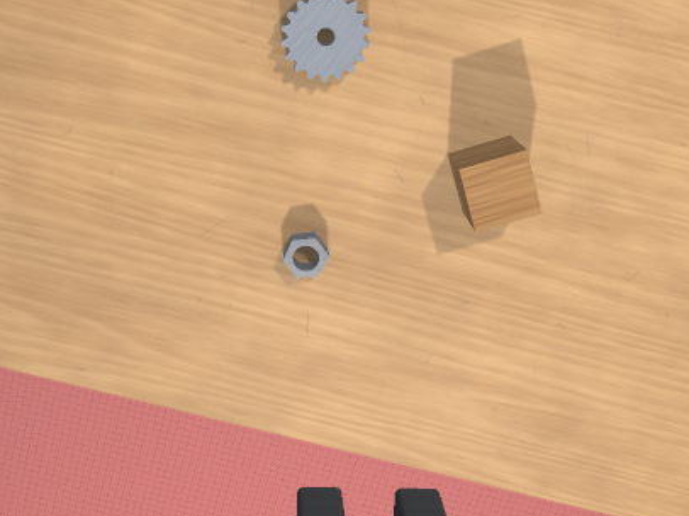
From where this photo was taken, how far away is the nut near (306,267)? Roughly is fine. 42 cm
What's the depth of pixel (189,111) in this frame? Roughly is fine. 40 cm
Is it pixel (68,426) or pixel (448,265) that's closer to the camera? pixel (448,265)
